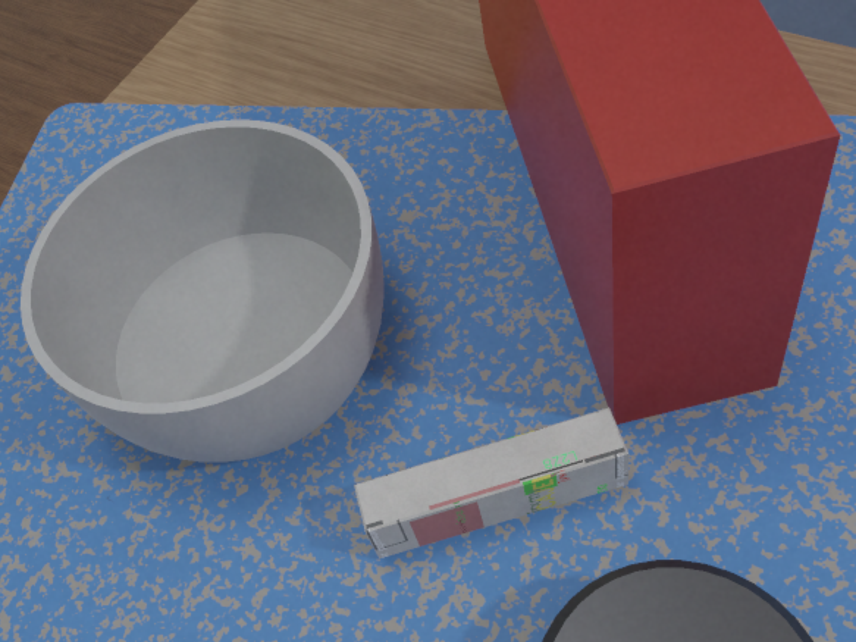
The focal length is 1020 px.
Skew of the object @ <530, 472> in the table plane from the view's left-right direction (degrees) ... 15°
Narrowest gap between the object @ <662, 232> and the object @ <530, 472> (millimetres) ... 6 mm
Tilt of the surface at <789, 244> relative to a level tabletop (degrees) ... 90°
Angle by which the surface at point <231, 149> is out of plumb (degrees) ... 2°
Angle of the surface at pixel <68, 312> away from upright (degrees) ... 7°
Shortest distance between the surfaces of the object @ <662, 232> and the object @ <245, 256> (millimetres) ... 68 mm
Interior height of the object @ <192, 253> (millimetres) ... 56 mm
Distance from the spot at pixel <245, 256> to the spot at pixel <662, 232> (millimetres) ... 214 mm
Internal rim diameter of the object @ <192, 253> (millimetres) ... 128 mm
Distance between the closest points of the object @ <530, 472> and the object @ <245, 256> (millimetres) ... 33 mm
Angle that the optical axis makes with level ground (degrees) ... 55°
